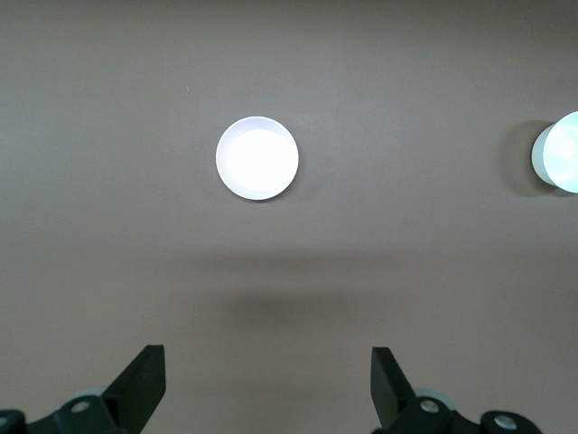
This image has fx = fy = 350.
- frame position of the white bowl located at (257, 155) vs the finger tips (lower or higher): Higher
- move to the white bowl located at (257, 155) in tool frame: Left: 1.7 inches, up: 5.1 inches, forward: 15.6 inches
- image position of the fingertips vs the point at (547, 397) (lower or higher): Higher
